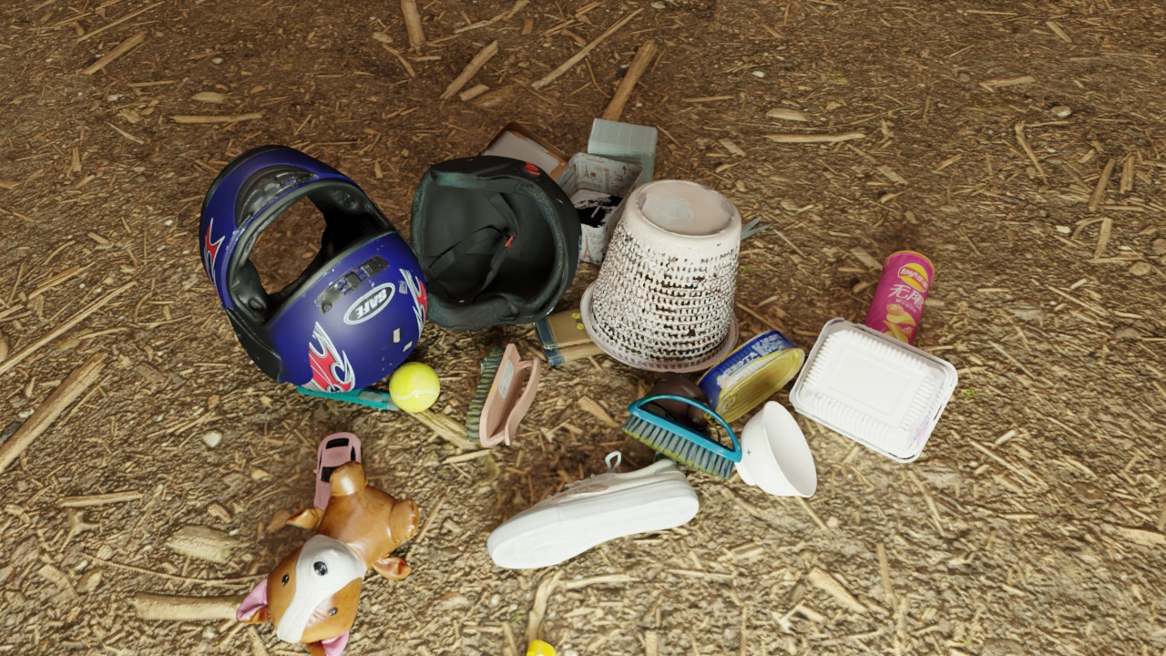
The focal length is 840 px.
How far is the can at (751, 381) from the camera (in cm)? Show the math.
Edge pixels: (711, 406), (795, 344)
Physical span parallel to the image plane ≈ 13.5 cm
Span in pixels = sqrt((795 - 711)^2 + (406 - 344)^2) = 104 px
Distance = focal length * physical span / span in pixels = 840 * 13.5 / 104 = 109.0 cm
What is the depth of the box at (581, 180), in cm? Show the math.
Edge pixels: (481, 152), (655, 152)
Physical span parallel to the image plane ≈ 28.0 cm
Span in pixels = 655 - 481 = 174 px
Distance = focal length * physical span / span in pixels = 840 * 28.0 / 174 = 135.2 cm
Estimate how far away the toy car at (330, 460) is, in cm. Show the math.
Edge pixels: (333, 433), (324, 509)
Physical span parallel to the image plane ≈ 9.3 cm
Span in pixels = sqrt((333 - 324)^2 + (509 - 433)^2) = 77 px
Distance = focal length * physical span / span in pixels = 840 * 9.3 / 77 = 101.5 cm
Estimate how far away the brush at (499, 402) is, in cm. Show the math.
Edge pixels: (514, 344), (482, 447)
Physical span parallel to the image plane ≈ 13.9 cm
Span in pixels = sqrt((514 - 482)^2 + (447 - 344)^2) = 108 px
Distance = focal length * physical span / span in pixels = 840 * 13.9 / 108 = 108.1 cm
